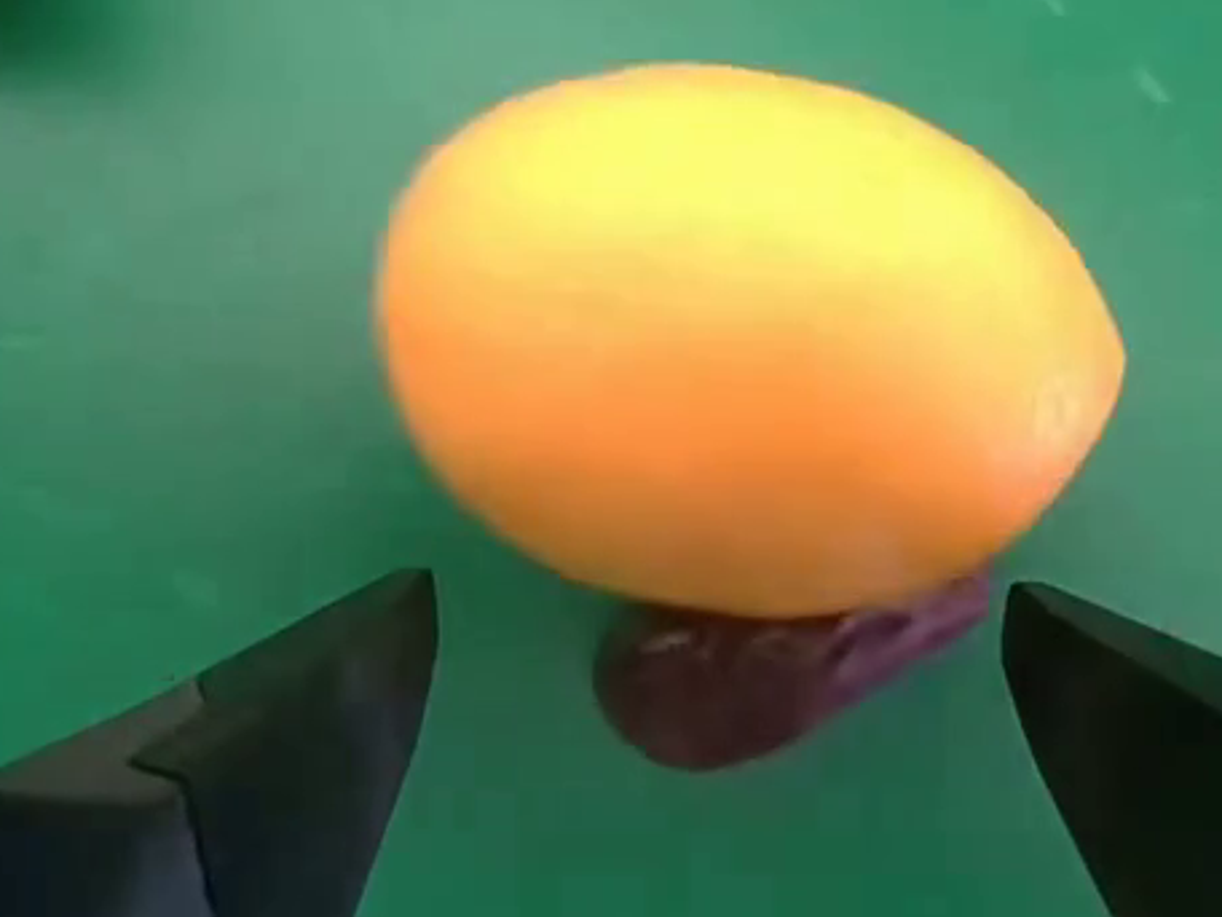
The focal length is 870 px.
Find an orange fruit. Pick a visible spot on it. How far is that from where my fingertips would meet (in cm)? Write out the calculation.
Where the fingertips would meet: at (735, 607), depth ~ 10.9 cm
Orange fruit: at (749, 339), depth ~ 7.6 cm
Forward = object depth - fingertip depth = 7.6 - 10.9 = -3.3 cm
Right of the fingertips ~ -0.2 cm
Down from the fingertips ~ -2.9 cm
Total distance = sqrt(forward**2 + right**2 + down**2) = sqrt((-3.3)**2 + (-0.2)**2 + (-2.9)**2) = 4.4 cm
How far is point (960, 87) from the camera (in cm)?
12.7
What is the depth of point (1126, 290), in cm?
13.0
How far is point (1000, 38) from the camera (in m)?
0.126
